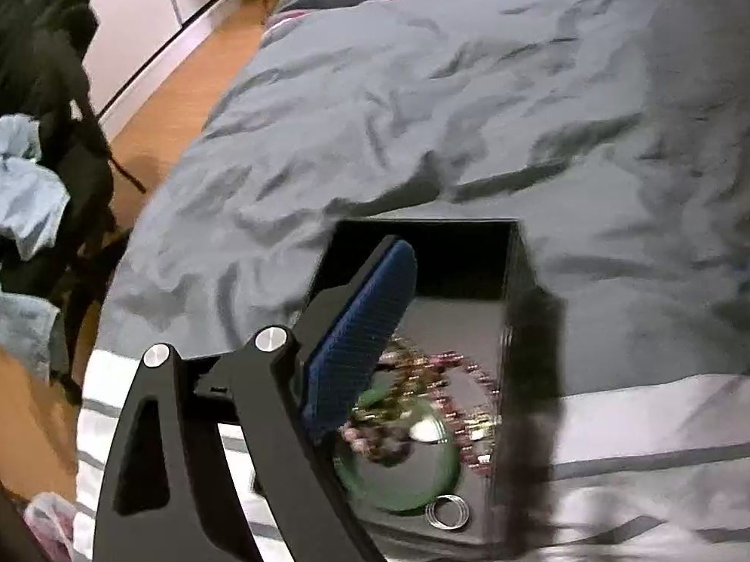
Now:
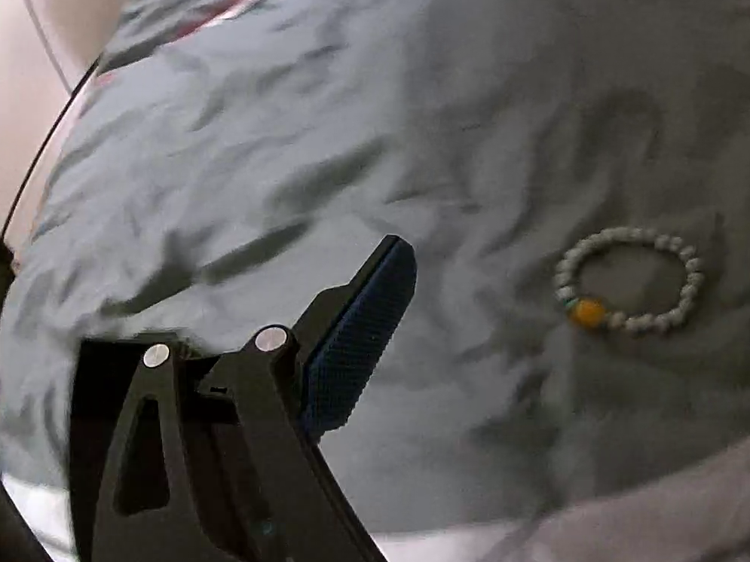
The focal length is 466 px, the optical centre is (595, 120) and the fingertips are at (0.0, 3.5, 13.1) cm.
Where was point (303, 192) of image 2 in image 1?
[571, 141]
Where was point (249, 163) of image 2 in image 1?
[509, 112]
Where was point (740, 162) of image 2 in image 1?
out of view
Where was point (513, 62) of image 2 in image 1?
[724, 80]
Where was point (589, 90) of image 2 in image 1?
out of view
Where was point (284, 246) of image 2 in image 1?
[539, 180]
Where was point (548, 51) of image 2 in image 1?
[746, 76]
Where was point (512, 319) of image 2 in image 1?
[731, 245]
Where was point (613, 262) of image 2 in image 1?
out of view
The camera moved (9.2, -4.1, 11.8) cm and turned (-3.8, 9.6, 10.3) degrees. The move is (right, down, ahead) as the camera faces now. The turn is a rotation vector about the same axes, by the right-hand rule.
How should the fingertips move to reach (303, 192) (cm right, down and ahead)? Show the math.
Match in image 1: (571, 141)
Lens distortion: too large to triangulate
Depth: about 23.5 cm
Right of the camera: about -17.3 cm
Down from the camera: about 4.3 cm
Offset = (right, down, depth) - fingertips = (-17.3, 4.3, 23.5) - (0.0, 3.5, 13.1) = (-17.3, 0.8, 10.4) cm
Would the fingertips close on that exact spot? no
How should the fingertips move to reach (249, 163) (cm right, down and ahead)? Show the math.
Match in image 1: (509, 112)
Lens distortion: too large to triangulate
Depth: about 24.6 cm
Right of the camera: about -22.9 cm
Down from the camera: about 2.8 cm
Offset = (right, down, depth) - fingertips = (-22.9, 2.8, 24.6) - (0.0, 3.5, 13.1) = (-22.9, -0.7, 11.5) cm
Would the fingertips close on that exact spot? no
